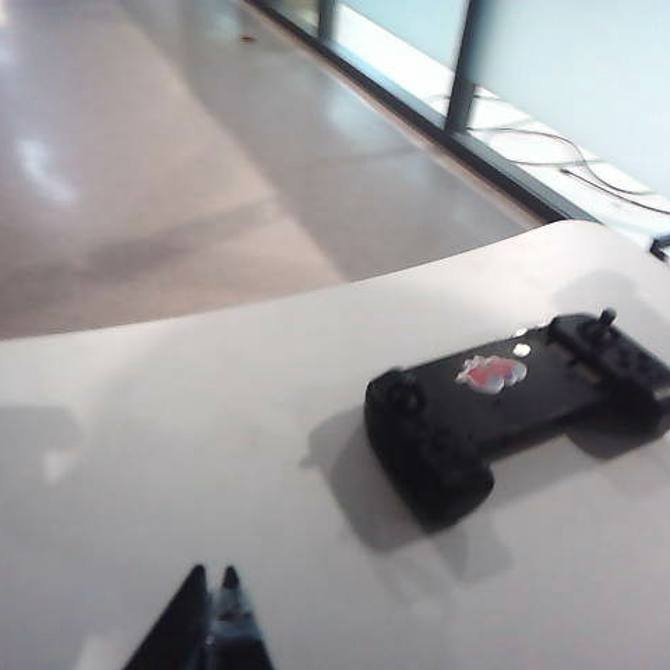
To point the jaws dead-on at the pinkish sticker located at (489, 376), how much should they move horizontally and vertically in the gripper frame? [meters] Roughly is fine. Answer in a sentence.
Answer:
Aligning the claw with the pinkish sticker located at (489, 376) in the gripper's own frame takes 0.16 meters to the right and 0.17 meters down.
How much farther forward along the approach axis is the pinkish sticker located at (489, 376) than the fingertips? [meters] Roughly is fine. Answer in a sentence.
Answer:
Projected onto the approach axis, the distance from the fingertips to the pinkish sticker located at (489, 376) comes to 0.33 meters.
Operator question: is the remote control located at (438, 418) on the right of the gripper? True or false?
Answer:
true
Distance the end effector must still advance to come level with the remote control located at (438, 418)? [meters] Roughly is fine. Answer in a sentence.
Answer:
Along where the gripper points, the separation between its tips and the remote control located at (438, 418) is 0.28 meters.
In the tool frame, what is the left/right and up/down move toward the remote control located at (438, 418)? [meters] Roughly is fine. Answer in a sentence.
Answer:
The alignment correction needed for the remote control located at (438, 418) in the gripper's frame is 0.12 meters to the right and 0.17 meters down.
